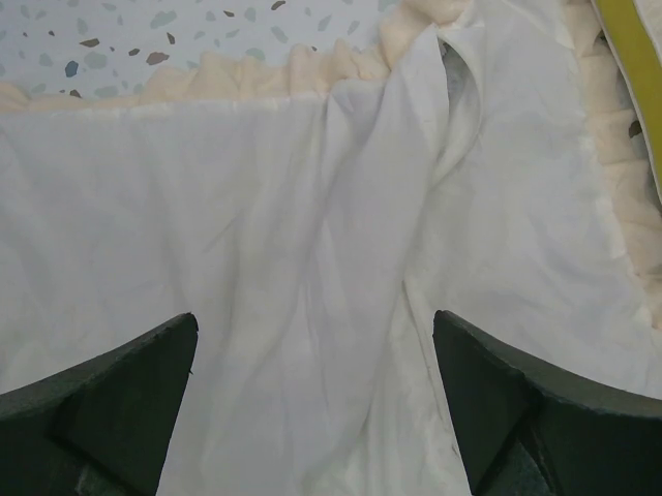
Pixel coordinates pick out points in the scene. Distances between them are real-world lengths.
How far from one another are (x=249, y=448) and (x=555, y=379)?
0.29 metres

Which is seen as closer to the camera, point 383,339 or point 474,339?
point 474,339

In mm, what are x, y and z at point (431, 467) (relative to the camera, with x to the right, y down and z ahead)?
(77, 177, 328)

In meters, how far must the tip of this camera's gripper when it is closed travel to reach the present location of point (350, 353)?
0.15

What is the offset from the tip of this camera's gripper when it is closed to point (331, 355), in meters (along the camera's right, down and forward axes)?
(0.004, 0.053, 0.150)

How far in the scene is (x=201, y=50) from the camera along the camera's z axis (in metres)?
0.36

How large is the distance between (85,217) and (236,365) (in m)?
0.17

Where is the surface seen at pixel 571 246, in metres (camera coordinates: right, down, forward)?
(0.190, -0.004, 0.324)

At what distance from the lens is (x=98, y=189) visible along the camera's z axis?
1.072ft

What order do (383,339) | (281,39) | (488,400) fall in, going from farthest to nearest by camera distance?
(281,39)
(383,339)
(488,400)

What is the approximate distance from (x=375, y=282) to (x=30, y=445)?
0.23 metres

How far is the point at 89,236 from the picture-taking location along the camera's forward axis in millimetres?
325

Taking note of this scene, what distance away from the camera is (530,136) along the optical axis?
0.33 m

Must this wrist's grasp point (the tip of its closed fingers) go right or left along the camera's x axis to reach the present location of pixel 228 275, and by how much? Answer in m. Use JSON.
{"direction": "left", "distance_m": 0.080}

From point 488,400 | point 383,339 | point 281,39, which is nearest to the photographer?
point 488,400

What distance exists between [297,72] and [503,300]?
0.830ft

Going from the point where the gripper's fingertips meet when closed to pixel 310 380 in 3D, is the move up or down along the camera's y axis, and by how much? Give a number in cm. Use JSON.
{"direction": "down", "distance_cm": 7.3}

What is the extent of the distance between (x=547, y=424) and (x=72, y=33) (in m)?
0.47

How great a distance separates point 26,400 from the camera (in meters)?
0.07

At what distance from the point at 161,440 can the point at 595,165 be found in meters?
0.36

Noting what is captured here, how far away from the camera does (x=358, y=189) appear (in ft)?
0.96

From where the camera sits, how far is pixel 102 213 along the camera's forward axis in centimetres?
32.5

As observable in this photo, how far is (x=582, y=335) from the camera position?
321 mm

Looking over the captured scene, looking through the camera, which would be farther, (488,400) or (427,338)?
(427,338)

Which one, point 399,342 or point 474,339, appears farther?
point 399,342

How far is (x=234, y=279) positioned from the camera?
12.85 inches

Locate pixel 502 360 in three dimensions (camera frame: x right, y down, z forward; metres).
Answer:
(0.039, 0.026, 0.096)
